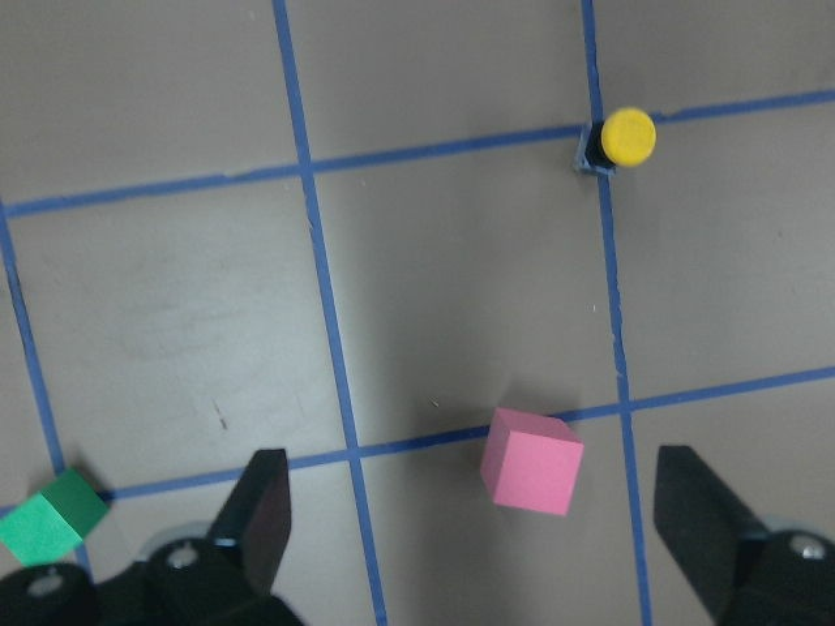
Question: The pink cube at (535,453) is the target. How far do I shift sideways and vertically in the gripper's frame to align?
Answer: It's 2.5 inches to the right and 5.1 inches down.

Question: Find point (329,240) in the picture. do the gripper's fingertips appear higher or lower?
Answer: In the picture, the gripper's fingertips appear lower than point (329,240).

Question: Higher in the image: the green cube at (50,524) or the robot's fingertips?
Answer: In the image, the robot's fingertips appear higher than the green cube at (50,524).

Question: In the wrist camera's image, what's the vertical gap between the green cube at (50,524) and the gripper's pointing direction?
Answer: 6.9 inches down relative to the gripper axis.

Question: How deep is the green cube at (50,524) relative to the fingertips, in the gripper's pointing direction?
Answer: Estimated 9.9 inches.

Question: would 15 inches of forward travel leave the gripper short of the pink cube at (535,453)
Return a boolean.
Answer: false

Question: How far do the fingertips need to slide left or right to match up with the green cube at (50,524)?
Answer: Something like 11.6 inches to the left.

